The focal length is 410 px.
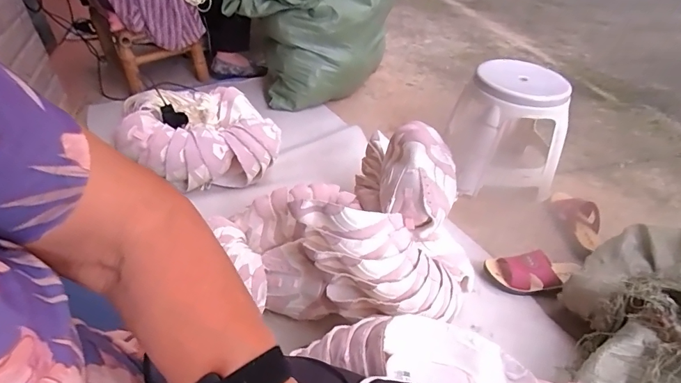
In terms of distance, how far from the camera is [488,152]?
1057 millimetres

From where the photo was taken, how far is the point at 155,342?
240 mm

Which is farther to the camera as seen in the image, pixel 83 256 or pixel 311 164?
pixel 311 164

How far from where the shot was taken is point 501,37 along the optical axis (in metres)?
2.284

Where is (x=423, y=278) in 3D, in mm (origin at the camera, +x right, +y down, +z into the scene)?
(143, 151, 706)

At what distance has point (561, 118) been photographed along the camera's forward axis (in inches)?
40.80

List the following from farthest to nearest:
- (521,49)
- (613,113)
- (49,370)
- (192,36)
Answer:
(521,49) > (613,113) > (192,36) > (49,370)

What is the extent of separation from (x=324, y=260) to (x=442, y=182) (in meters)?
0.272

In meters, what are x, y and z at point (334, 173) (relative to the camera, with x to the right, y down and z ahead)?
(-0.017, -0.052, 1.181)

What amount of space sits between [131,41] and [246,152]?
0.693m

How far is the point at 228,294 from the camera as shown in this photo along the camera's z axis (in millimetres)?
252

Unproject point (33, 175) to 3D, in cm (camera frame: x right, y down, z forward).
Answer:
(-14.2, -0.8, 18.8)

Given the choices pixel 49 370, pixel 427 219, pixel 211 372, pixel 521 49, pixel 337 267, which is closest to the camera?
pixel 49 370

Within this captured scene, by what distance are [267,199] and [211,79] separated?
0.974 m

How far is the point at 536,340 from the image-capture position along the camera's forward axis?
2.650 ft

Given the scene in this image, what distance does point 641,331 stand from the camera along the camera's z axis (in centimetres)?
69.1

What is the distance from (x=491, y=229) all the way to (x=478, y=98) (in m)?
0.349

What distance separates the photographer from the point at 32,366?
0.170 metres

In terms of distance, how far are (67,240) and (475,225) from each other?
39.47 inches

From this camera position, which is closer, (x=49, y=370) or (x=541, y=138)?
(x=49, y=370)

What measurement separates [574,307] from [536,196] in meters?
0.395

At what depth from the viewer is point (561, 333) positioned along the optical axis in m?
0.822

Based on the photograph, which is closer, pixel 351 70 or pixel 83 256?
pixel 83 256
